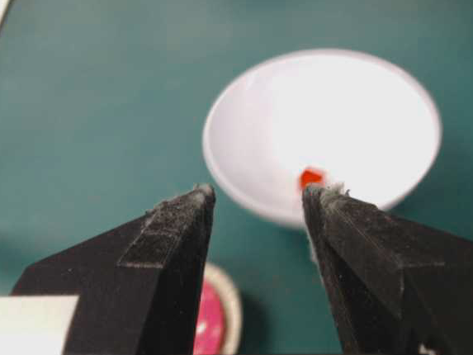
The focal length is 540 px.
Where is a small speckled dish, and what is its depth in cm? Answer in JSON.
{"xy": [343, 113], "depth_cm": 43.2}
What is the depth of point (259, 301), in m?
0.355
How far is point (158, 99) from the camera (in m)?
0.503
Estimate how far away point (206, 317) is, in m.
0.327
